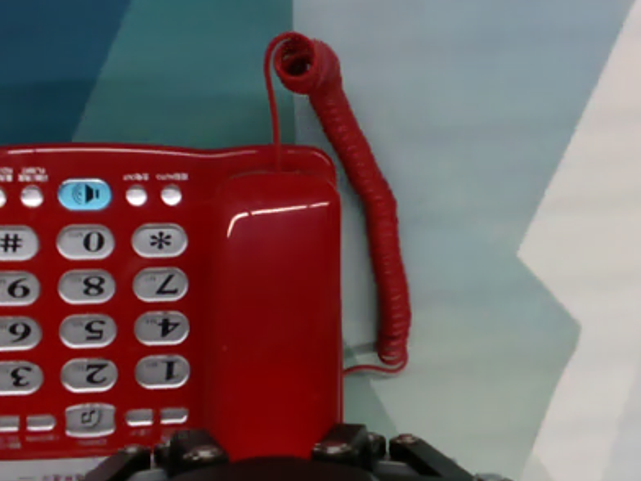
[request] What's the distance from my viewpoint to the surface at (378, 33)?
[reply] ~33.3cm
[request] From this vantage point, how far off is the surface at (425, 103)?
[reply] ~34.4cm
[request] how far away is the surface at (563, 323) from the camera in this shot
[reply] ~38.2cm
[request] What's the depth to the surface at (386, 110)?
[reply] ~34.2cm
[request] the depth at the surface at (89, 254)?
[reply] ~29.8cm
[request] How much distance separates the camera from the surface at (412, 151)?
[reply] ~34.8cm
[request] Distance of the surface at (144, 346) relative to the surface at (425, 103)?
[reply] ~16.7cm
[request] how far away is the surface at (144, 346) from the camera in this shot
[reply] ~30.4cm
